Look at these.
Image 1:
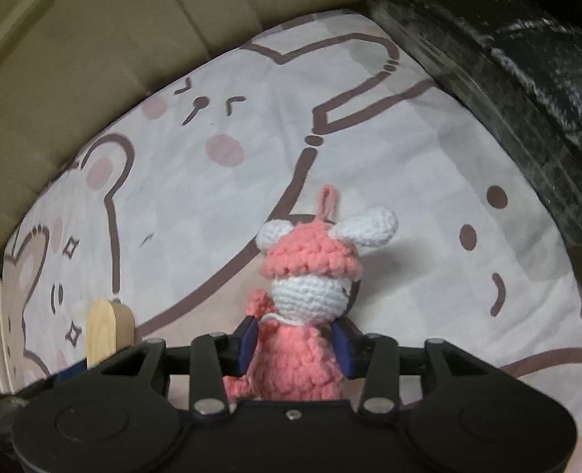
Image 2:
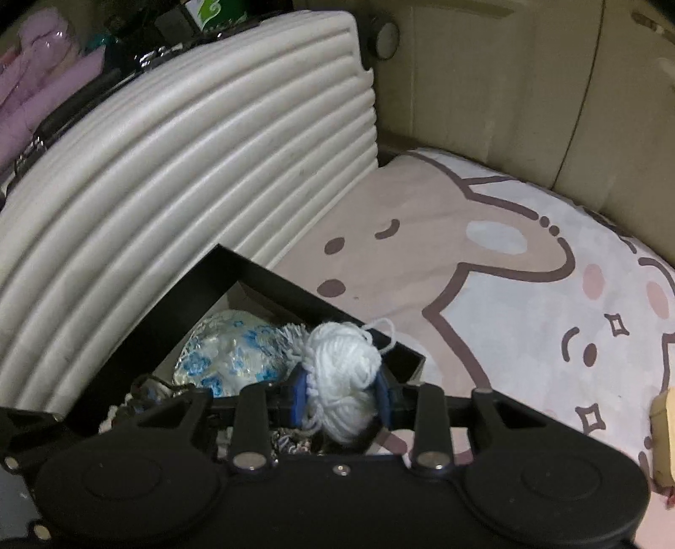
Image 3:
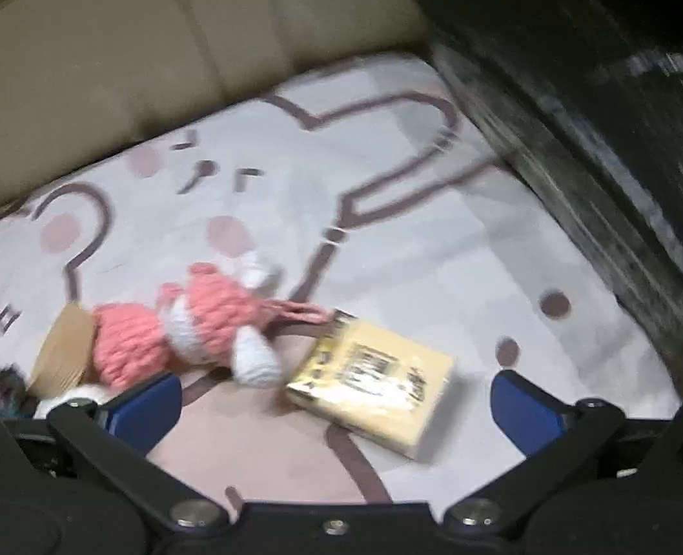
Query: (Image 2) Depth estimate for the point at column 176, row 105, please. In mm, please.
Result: 145 mm
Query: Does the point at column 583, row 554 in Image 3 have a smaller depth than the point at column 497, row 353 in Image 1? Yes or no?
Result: yes
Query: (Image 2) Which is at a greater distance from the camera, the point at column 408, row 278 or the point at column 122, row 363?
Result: the point at column 408, row 278
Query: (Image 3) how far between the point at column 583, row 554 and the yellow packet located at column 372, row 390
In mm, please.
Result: 191 mm
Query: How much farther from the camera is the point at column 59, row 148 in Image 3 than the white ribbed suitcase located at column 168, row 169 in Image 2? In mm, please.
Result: 236 mm
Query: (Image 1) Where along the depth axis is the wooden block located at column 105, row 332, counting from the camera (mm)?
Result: 192 mm
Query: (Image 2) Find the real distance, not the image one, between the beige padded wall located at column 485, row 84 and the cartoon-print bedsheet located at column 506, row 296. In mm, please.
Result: 235 mm
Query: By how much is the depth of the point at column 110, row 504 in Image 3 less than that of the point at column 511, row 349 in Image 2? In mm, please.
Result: 164 mm
